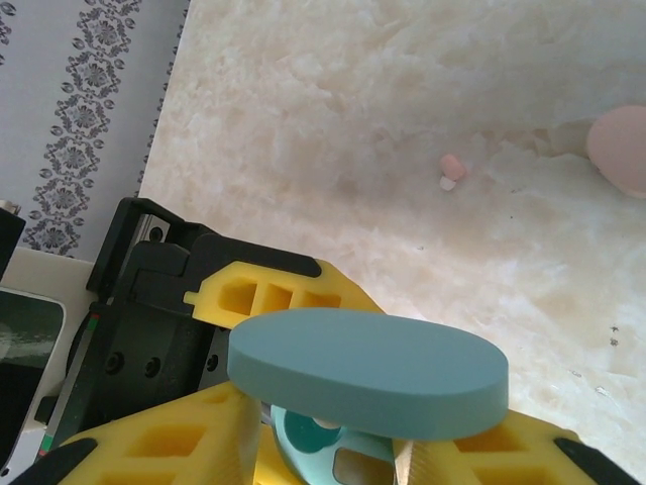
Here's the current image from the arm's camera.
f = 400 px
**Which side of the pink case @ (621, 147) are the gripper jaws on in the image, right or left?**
left

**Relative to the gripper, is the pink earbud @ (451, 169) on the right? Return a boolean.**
true

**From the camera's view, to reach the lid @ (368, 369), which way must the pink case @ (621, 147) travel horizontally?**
left

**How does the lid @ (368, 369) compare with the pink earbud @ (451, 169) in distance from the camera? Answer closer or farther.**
closer

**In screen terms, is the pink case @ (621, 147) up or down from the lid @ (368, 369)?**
up

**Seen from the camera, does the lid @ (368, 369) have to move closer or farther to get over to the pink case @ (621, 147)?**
farther

